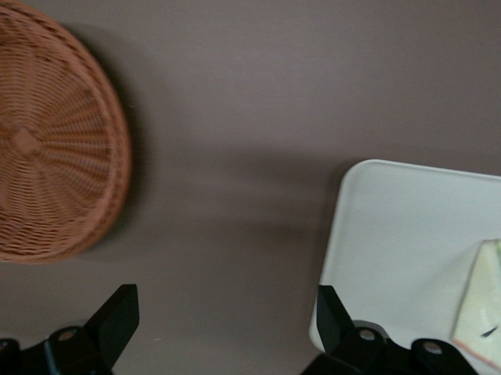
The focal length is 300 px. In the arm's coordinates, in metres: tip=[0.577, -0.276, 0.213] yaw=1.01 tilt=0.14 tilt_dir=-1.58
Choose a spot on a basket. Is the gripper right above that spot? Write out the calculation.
Basket: pixel (47, 148)
Spot straight below the gripper: (262, 192)
Gap right in the picture ≈ -0.263 m
Gap up in the picture ≈ 0.056 m
Picture right, in the arm's axes = (cos(yaw), sin(yaw)) = (cos(1.01), sin(1.01)) = (0.532, 0.847)
Picture up, in the arm's axes = (-sin(yaw), cos(yaw)) = (-0.847, 0.532)
Move = gap right × picture right + gap up × picture up = -0.263 × (0.532, 0.847) + 0.056 × (-0.847, 0.532) = (-0.187, -0.193) m
Goal = tip + move = (0.577, -0.276) + (-0.187, -0.193) = (0.390, -0.469) m
Distance to move = √((-0.187)² + (-0.193)²) = 0.269 m
Lined up (within 0.02 m)? 0.269 ≥ 0.02, so no
